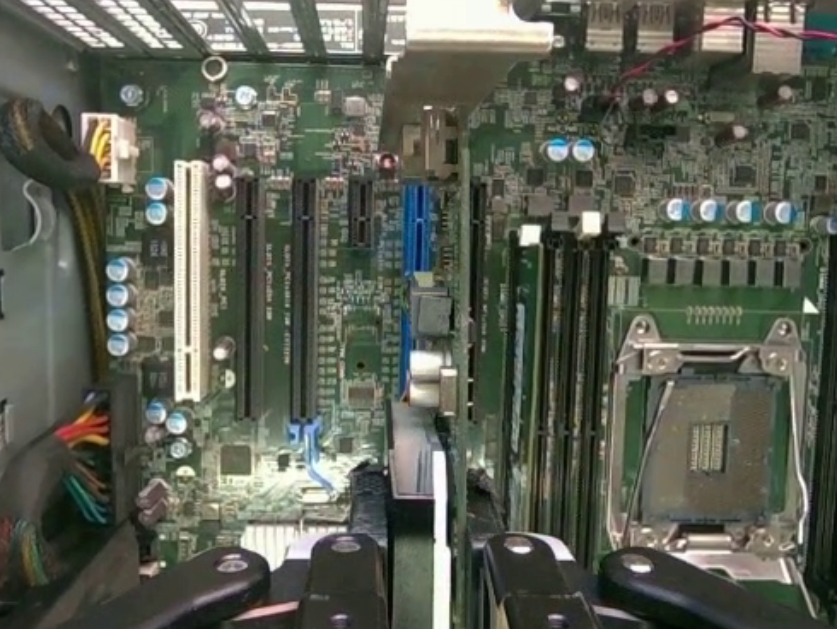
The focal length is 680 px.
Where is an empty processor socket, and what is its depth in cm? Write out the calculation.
Position in the image: (711, 445)
Edge pixels: (706, 541), (711, 336)
Apparent span = √((711 − 706)² + (541 − 336)²) = 205 px
Actual span ≈ 8.0 cm
Distance from the camera = focal length × actual span / apparent span = 680 × 8.0 / 205 = 26.5 cm
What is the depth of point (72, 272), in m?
0.239
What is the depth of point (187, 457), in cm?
25.6
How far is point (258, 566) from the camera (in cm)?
9.8
